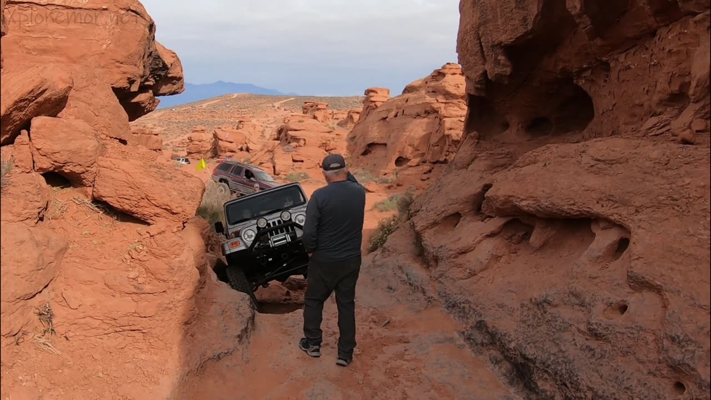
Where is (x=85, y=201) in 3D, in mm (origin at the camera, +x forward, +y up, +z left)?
(4715, -18, 2480)

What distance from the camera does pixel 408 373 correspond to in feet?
15.9

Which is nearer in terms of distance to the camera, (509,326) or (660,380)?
(660,380)

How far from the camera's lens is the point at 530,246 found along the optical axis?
5691 millimetres

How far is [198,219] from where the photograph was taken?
21.6 ft

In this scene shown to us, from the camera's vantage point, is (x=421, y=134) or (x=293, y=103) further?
(x=293, y=103)

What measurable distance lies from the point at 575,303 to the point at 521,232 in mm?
1651

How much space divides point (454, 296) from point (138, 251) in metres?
3.37

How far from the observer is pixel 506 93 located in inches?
308

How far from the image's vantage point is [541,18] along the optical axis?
6.02 metres

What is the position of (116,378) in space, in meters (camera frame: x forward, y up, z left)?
(4.13, -1.44, 1.92)

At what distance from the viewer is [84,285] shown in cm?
433

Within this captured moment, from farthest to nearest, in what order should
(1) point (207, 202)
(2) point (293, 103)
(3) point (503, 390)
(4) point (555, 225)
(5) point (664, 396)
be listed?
(2) point (293, 103), (1) point (207, 202), (4) point (555, 225), (3) point (503, 390), (5) point (664, 396)

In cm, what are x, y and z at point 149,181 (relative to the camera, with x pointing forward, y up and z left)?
(476, 17, 192)

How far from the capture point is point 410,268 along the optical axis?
6906 mm

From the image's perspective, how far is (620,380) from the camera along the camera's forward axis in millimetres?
3693

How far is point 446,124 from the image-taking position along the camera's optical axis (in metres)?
21.1

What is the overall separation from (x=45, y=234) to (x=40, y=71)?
56.5 inches

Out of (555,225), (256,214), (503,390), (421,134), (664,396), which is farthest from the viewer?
(421,134)

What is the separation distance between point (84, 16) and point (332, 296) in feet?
14.5

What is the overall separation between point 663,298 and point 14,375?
4.72 metres

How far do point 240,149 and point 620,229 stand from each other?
30.2 meters
